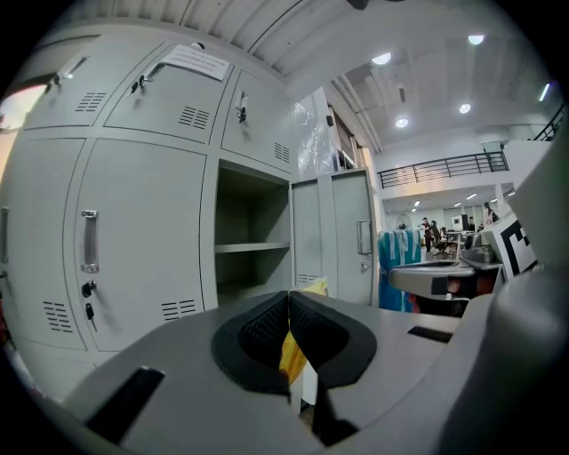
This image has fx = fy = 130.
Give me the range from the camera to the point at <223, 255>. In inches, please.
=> Approx. 25.6 inches.
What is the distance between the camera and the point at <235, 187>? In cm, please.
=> Approx. 50.6 centimeters.
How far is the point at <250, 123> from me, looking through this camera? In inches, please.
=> Approx. 13.6 inches.
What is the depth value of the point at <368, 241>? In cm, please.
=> Approx. 32.6 centimeters.
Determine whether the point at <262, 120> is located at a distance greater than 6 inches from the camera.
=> Yep.
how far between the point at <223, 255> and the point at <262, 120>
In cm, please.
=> Approx. 62.5 centimeters.
